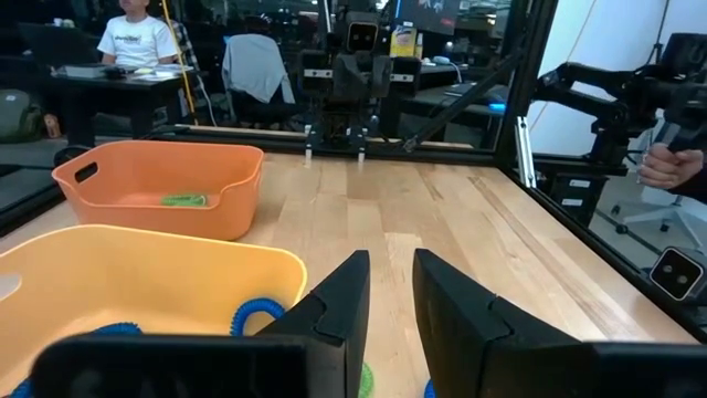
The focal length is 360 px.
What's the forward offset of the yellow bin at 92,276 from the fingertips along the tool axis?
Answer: Along the tool axis, the yellow bin at 92,276 sits beyond the tool tip by 15.4 cm.
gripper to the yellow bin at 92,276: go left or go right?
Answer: Horizontally, the yellow bin at 92,276 is offset from the gripper to the left.
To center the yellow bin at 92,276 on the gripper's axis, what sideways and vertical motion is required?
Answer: The sideways and vertical offset from the gripper's axis to the yellow bin at 92,276 is 22.7 cm to the left and 10.0 cm down.
